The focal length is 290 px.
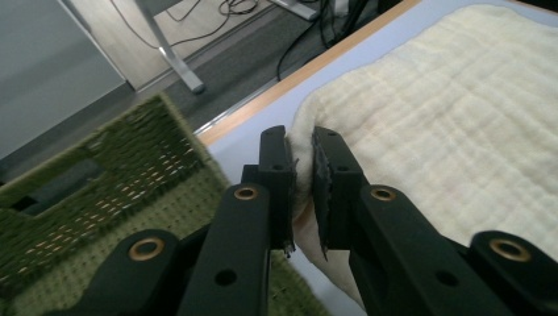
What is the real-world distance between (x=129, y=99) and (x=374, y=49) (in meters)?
1.42

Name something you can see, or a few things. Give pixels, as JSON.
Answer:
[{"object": "cloth", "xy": [454, 119]}]

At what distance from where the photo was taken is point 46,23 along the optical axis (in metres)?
1.14

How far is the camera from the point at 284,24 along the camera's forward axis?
1634 mm

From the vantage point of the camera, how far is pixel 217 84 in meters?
1.43

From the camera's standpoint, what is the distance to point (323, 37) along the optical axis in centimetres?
146.3

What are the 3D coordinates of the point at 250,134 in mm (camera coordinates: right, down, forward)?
(-37, -30, 373)

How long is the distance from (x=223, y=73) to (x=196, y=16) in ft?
2.12

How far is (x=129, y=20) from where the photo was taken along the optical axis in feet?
6.18

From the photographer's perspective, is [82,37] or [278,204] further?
[82,37]

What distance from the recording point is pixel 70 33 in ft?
3.97

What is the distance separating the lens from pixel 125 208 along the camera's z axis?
33.6 cm

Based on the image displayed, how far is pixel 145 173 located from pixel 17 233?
0.409 ft

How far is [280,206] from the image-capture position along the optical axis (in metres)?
0.08

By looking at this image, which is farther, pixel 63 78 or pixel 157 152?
pixel 63 78

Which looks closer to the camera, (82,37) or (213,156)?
(213,156)

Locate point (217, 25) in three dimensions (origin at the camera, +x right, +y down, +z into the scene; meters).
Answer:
(-0.374, -0.809, 1.736)
